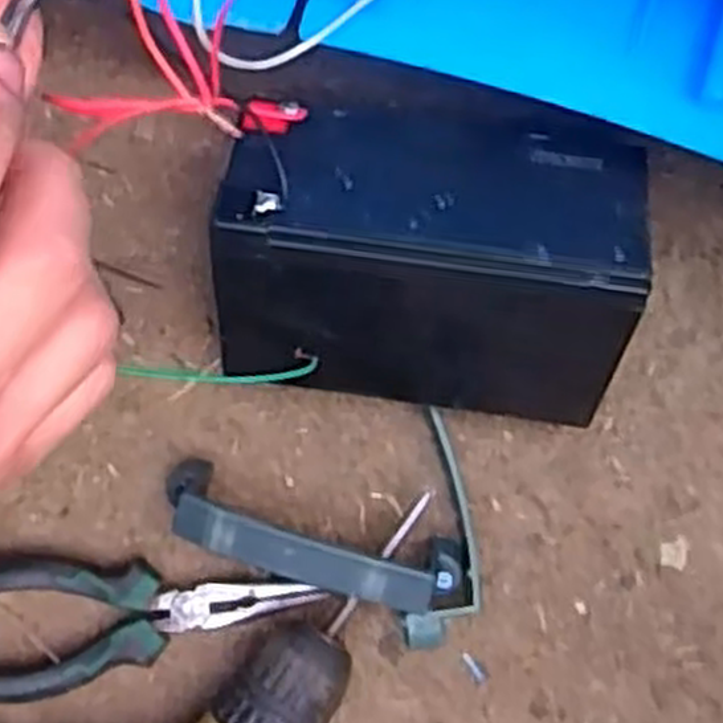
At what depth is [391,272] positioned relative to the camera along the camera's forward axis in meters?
0.37

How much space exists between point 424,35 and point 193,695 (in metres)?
0.28

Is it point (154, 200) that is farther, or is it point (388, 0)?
point (154, 200)

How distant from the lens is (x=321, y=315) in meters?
0.39

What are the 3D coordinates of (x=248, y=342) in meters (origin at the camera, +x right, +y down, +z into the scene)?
(-0.043, -0.007, 0.402)

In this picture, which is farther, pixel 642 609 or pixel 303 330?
pixel 642 609

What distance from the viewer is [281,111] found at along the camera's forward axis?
37.2cm

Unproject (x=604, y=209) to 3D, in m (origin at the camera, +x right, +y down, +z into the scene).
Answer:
(0.084, -0.053, 0.371)

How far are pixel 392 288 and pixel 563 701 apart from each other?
200mm

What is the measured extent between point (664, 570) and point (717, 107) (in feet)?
0.68

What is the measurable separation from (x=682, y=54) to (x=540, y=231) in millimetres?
71

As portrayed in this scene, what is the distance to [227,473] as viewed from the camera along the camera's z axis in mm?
460

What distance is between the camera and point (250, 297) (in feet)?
1.26

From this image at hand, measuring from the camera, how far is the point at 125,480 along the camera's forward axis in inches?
17.91

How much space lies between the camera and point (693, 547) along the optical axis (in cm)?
45.8

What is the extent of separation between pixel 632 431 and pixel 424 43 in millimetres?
206

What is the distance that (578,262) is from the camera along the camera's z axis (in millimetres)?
356

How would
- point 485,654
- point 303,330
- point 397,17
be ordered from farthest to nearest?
point 485,654
point 303,330
point 397,17

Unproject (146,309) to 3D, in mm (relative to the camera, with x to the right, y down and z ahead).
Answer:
(-97, -24, 472)

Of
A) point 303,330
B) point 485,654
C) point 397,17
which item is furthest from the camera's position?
point 485,654

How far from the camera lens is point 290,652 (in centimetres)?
41.0

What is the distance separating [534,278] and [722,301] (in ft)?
0.50
